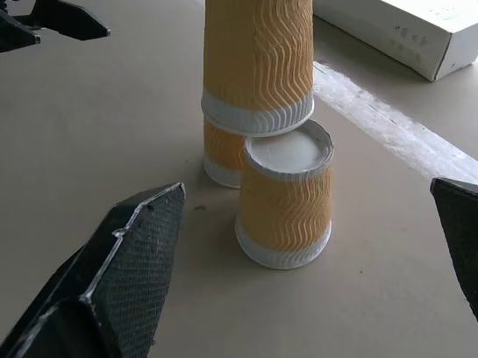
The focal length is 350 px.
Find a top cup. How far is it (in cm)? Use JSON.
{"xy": [258, 27], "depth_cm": 17.7}
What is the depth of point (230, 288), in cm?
22.8
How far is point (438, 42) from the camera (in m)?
0.368
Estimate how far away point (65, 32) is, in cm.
30.0
